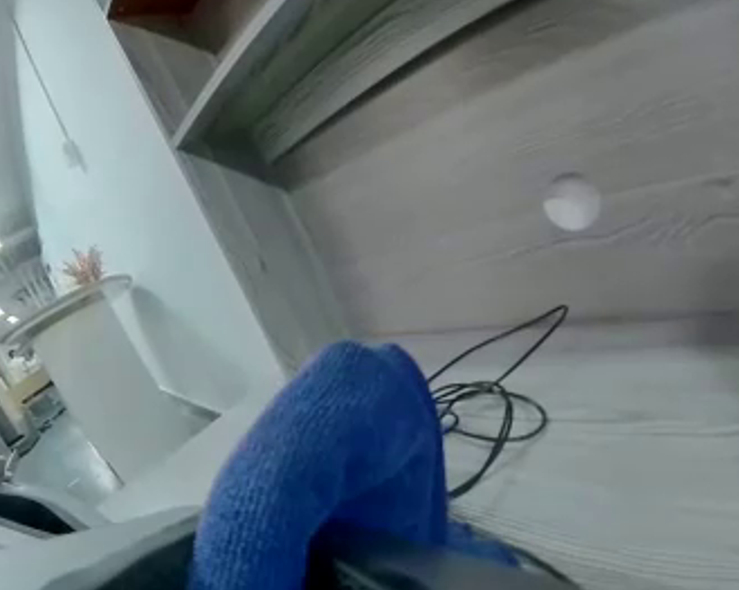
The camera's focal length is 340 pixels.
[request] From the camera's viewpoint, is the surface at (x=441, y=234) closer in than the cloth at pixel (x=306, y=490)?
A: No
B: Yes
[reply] A
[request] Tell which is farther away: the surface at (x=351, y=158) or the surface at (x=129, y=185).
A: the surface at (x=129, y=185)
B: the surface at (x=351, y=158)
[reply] A
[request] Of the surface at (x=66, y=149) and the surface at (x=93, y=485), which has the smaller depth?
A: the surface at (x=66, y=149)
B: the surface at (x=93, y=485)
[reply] A
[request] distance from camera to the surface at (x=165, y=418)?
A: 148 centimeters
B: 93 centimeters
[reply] B
